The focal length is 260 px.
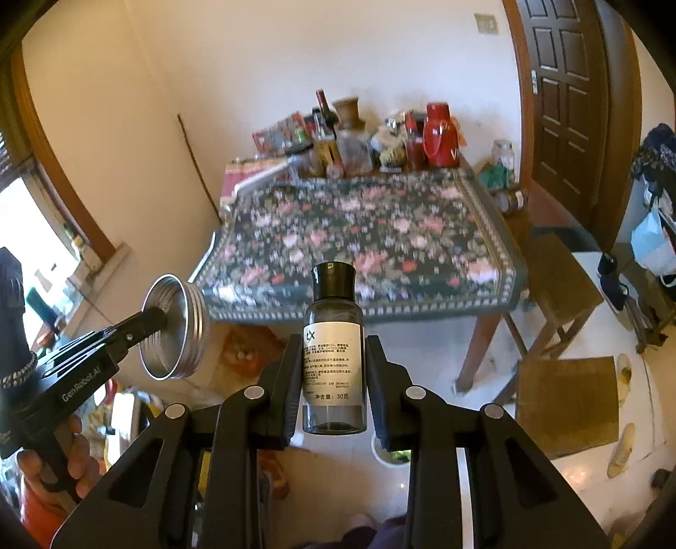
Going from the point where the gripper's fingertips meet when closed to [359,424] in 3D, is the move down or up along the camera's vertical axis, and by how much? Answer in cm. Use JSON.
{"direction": "down", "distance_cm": 2.4}

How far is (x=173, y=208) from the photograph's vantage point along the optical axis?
102.6cm

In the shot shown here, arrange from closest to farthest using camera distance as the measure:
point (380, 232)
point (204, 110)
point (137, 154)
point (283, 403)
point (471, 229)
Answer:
point (283, 403) < point (471, 229) < point (380, 232) < point (137, 154) < point (204, 110)

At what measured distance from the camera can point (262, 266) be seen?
0.584 metres

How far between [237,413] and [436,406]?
0.190 ft

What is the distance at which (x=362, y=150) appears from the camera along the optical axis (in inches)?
28.69

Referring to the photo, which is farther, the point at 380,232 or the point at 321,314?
the point at 380,232

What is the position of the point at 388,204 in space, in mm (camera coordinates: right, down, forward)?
(144, -185, 607)

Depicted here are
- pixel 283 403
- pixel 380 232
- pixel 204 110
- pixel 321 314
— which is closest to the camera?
pixel 283 403

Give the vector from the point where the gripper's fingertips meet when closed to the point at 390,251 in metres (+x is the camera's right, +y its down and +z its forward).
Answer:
(0.116, -0.092, 0.360)

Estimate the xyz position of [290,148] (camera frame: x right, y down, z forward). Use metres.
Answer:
(-0.119, -0.407, 0.724)

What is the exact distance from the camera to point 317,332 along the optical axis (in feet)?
0.371

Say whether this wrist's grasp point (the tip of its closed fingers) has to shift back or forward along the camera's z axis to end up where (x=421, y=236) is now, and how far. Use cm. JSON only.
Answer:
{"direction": "forward", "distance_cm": 36.3}

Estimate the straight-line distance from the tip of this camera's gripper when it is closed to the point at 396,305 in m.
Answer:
0.366

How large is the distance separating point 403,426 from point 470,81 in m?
1.127

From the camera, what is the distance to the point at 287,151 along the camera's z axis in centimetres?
71.0

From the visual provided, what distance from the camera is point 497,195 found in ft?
2.650

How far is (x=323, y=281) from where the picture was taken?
12.7 centimetres

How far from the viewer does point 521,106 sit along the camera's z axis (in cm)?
65.8

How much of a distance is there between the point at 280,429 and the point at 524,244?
0.979 m

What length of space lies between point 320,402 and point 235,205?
83.2 centimetres

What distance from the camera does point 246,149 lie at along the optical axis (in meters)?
1.074

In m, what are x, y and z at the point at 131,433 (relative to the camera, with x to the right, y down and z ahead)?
(-0.415, 0.322, 0.352)

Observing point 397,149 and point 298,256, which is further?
point 397,149

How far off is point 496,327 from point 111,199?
132.5 cm

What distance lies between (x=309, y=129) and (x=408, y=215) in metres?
0.559
